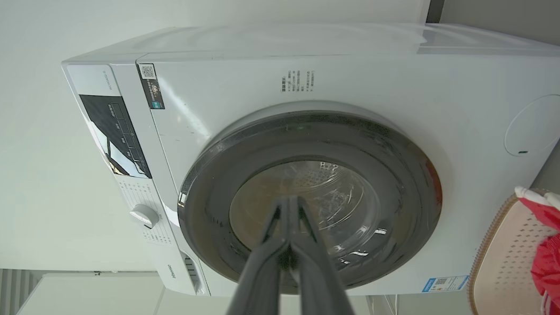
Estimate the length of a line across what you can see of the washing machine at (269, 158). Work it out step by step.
Actual size: about 80.2 cm
Opposite edges: (104, 160), (547, 157)
Apparent size = sqrt((547 - 104)^2 + (160 - 157)^2) = 443 px
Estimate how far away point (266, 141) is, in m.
0.379
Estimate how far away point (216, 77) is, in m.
0.373
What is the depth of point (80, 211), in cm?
124.2
